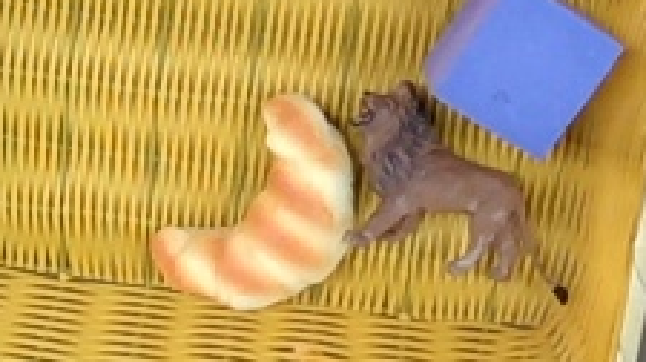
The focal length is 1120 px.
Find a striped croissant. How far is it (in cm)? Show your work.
Position in the image: (285, 248)
Edges: (207, 295), (341, 138)
Apparent size = sqrt((341 - 207)^2 + (295 - 138)^2) = 206 px
Real size: about 10.1 cm
Distance from the camera = focal length * real size / apparent size = 1120 * 10.1 / 206 = 54.9 cm
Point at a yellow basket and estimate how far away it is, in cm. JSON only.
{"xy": [24, 107], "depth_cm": 55.0}
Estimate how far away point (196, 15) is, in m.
0.53
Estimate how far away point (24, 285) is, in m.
0.57
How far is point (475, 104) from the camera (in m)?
0.48
